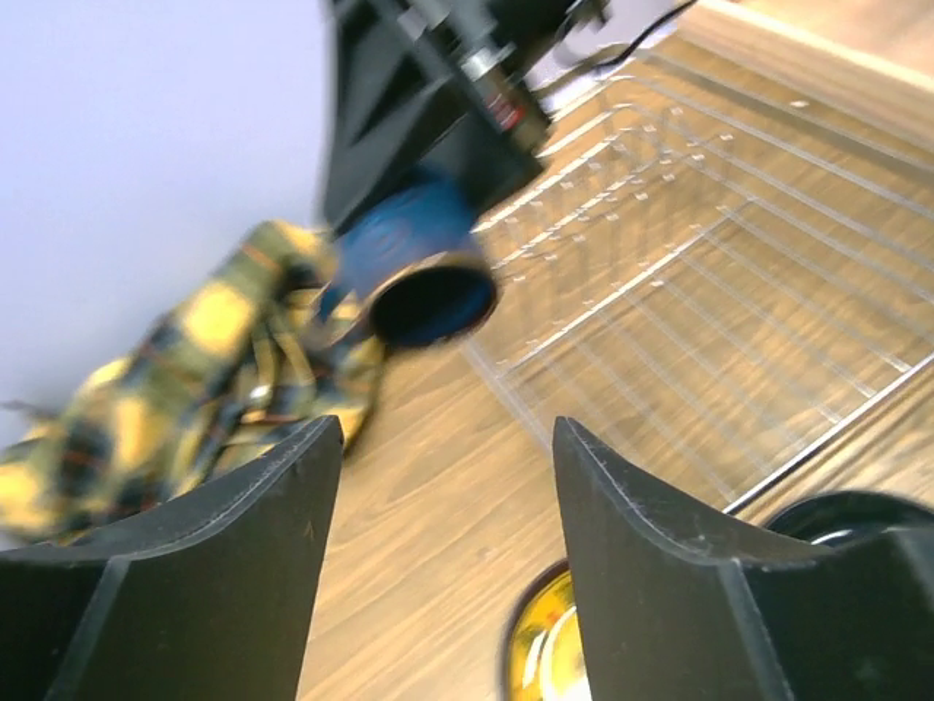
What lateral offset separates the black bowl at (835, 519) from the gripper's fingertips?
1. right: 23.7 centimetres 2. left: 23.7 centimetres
1.
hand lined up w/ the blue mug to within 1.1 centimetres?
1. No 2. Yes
1.
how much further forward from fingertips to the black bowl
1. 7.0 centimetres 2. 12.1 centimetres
1.
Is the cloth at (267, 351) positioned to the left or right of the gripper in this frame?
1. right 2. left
2.
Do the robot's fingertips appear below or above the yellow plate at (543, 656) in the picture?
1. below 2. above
2.
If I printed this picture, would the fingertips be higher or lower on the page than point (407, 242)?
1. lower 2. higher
1.
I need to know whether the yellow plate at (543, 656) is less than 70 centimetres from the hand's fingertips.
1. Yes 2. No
1.
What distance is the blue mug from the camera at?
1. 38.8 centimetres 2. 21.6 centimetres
2.
